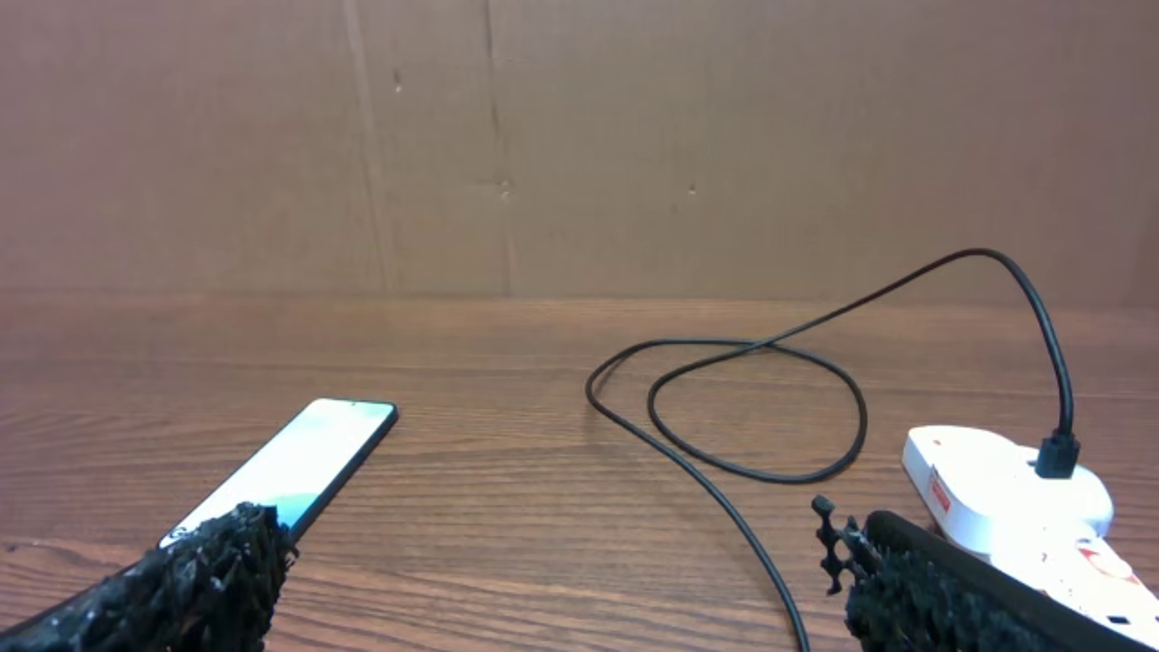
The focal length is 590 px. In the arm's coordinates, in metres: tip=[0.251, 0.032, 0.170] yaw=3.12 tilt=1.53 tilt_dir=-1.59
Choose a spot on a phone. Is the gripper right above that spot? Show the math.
Phone: pixel (308, 460)
Where the gripper would land: below the image
Error right in the image: about -0.187 m
Error up in the image: about 0.239 m
Image right, in the arm's axes = (cos(yaw), sin(yaw)) = (cos(3.12), sin(3.12)) = (-1.000, 0.022)
Image up, in the arm's axes = (-sin(yaw), cos(yaw)) = (-0.022, -1.000)
Move = error right * image right + error up * image up = -0.187 * (-1.000, 0.022) + 0.239 * (-0.022, -1.000) = (0.182, -0.243) m
Goal = tip + move = (0.251, 0.032) + (0.182, -0.243) = (0.433, -0.211) m
Length of the move = sqrt(0.182^2 + (-0.243)^2) = 0.304 m
Lined up (within 0.02 m)? 0.304 >= 0.02, so no
